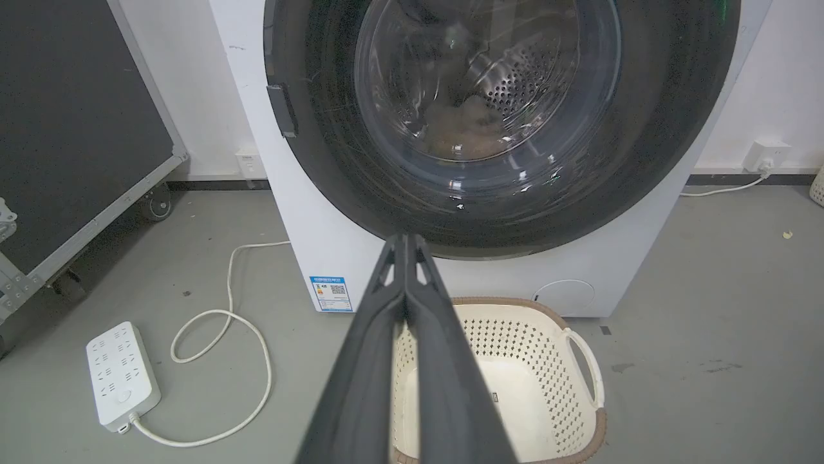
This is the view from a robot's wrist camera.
Query: Roughly where is the blue sticker relative to the camera, in cm? Use x right, y down, z forward for the axes and give x, y, z.
Result: (-16.5, 12.0, 61.9)
Query: Could you estimate the x, y, z coordinates of the wall socket relative to the camera? I'd like them in cm, and the axes are x right, y down, z forward.
Result: (-55.9, -21.5, 108.2)
Query: how far is the power strip from the camera along each axis (x right, y down, z forward)? give three numbers in cm.
Result: (-54.9, 30.5, 57.3)
